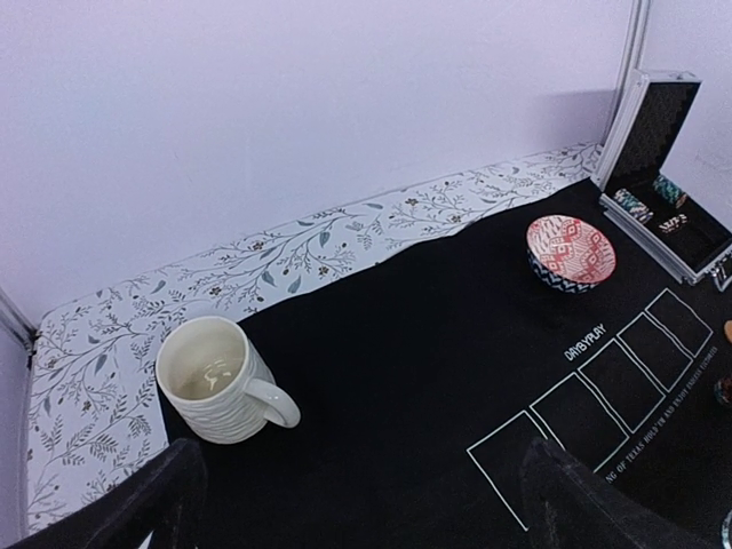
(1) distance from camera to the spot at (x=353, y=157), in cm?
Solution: Approximately 53.9 cm.
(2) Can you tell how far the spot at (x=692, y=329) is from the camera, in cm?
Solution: Its depth is about 38.2 cm.
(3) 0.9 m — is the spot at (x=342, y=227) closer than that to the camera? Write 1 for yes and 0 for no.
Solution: 1
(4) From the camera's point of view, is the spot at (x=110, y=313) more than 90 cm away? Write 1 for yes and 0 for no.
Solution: 0
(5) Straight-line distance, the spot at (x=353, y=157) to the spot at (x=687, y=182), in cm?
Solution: Just about 68.0 cm.
